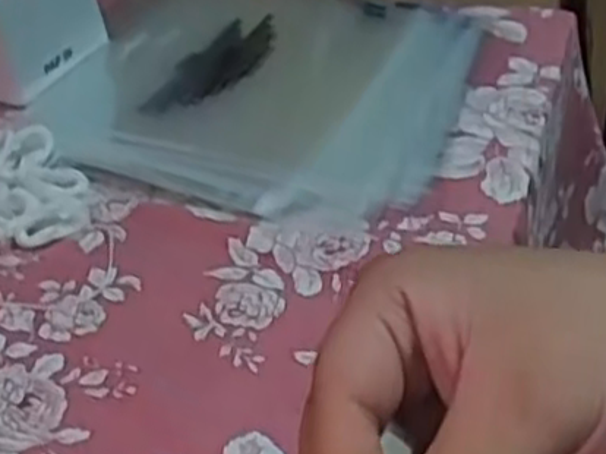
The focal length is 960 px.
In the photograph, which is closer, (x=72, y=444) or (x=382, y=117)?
(x=72, y=444)

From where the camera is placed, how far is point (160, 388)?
43.3cm

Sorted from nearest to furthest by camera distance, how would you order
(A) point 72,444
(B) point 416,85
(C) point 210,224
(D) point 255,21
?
(A) point 72,444
(C) point 210,224
(B) point 416,85
(D) point 255,21

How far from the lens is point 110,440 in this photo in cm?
41.5

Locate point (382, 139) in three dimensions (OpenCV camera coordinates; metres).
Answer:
(0.045, -0.050, 0.545)

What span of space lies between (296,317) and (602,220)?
1.232ft

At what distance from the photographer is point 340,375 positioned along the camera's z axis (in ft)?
0.85

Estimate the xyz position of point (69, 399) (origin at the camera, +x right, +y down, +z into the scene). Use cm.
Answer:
(-10.4, 7.7, 43.6)

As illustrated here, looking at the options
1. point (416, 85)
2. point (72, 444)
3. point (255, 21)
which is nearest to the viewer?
point (72, 444)

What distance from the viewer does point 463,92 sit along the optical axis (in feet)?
1.93

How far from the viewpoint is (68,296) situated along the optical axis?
1.591ft

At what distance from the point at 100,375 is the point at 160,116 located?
19.4 centimetres

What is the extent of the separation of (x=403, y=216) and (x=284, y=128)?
9.1 cm

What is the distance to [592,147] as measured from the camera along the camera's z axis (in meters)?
0.70

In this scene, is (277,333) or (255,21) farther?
(255,21)

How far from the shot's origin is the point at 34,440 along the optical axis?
0.42m

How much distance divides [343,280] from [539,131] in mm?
167

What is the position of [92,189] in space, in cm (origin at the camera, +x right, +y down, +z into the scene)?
(-11.9, -2.1, 54.8)

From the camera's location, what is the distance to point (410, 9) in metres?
0.65

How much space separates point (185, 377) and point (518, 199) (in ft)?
0.65

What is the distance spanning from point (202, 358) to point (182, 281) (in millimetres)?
52

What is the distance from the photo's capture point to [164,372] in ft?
1.45

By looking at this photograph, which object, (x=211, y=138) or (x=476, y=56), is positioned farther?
(x=476, y=56)
